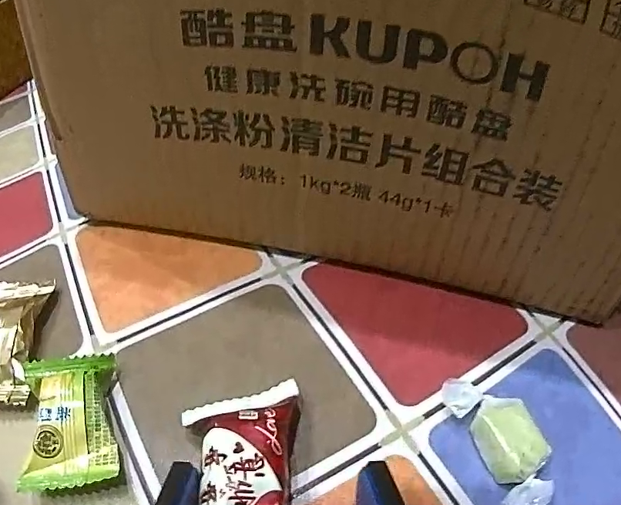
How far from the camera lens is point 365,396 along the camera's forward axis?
14.1 centimetres

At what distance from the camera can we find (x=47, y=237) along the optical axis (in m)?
0.194

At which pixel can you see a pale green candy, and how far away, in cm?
(507, 440), 12.2 cm

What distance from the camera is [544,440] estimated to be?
0.397 ft

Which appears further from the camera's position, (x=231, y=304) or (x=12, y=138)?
(x=12, y=138)

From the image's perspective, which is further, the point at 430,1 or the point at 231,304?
the point at 231,304

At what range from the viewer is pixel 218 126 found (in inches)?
5.86

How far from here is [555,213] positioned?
5.44 inches

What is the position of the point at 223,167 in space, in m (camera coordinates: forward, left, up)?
(0.161, 0.029, 0.030)

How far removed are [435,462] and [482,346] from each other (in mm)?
49

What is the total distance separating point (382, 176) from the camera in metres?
0.148

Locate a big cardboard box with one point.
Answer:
(380, 78)

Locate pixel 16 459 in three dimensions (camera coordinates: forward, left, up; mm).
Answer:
(117, 92, -60)

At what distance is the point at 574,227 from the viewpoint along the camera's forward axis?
0.139m

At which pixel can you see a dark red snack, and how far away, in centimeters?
(249,494), 9.9 centimeters

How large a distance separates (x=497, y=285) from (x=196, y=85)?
4.87 inches

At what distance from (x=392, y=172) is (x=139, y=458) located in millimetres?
115

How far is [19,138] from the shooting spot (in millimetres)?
272

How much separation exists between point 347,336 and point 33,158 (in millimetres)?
218
